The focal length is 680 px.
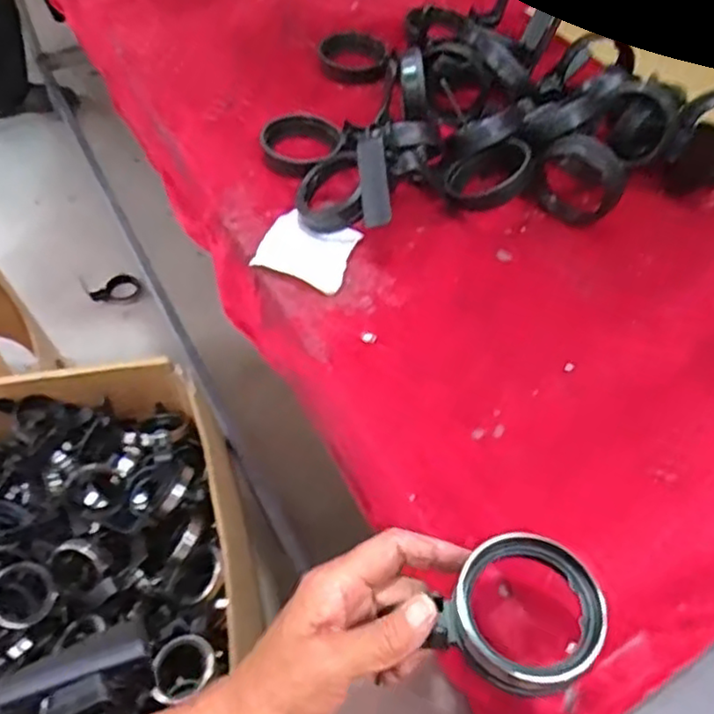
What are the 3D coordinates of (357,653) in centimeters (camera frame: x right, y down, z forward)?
(0.0, 13.6, 31.3)

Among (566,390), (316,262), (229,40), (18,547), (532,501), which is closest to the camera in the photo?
(532,501)

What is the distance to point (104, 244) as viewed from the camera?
65.84 inches

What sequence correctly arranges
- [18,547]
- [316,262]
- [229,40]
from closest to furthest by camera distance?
[316,262]
[229,40]
[18,547]

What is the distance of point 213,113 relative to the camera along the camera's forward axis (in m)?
0.653

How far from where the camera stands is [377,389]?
46.3cm

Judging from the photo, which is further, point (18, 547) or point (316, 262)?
point (18, 547)

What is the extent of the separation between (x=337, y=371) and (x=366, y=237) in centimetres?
13.5

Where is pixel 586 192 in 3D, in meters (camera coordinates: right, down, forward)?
(0.203, -0.145, 0.604)

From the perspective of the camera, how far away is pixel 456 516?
0.410 m

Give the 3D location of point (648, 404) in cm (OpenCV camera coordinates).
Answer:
(19.7, 3.2, 46.3)

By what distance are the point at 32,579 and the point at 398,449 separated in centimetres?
64.3

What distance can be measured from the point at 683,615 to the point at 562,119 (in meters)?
0.381

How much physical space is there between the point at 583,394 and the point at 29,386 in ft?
2.332

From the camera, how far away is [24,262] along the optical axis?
1.614m

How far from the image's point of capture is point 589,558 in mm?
394

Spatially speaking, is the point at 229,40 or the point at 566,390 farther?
the point at 229,40

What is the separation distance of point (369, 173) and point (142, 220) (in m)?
1.298

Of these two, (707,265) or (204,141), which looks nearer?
(707,265)

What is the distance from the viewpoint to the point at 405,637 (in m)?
0.329

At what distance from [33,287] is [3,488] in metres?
0.804

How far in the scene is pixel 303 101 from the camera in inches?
26.64

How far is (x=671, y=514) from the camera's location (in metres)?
0.413
